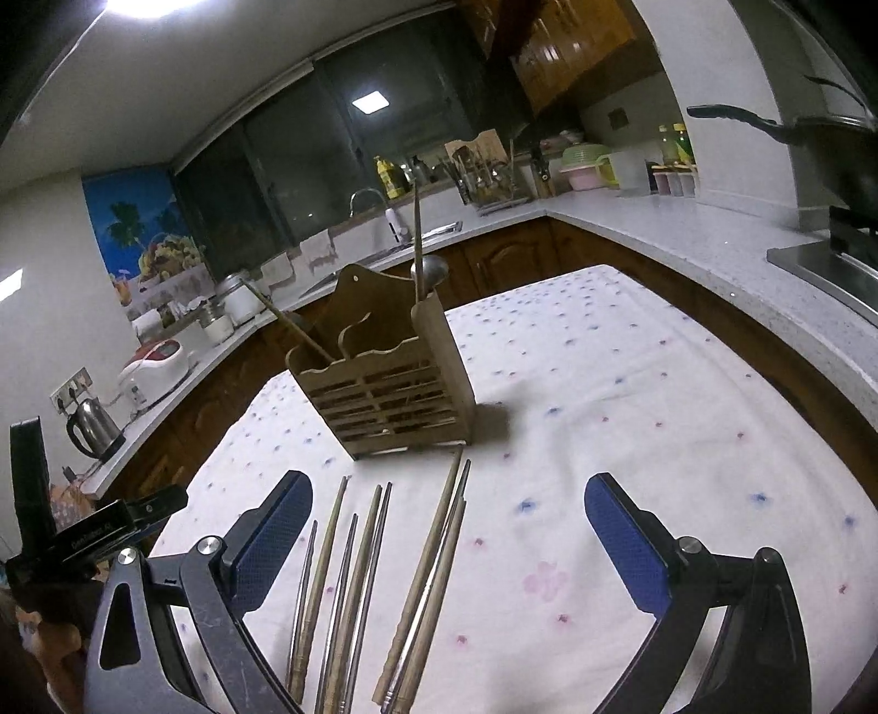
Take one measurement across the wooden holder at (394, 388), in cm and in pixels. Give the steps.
Physical size: about 18.4 cm
Edges: (340, 272), (405, 446)
Apparent size = sqrt((405 - 340)^2 + (446 - 272)^2) = 186 px
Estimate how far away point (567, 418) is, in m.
0.289
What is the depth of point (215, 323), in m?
1.448
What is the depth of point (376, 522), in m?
0.270
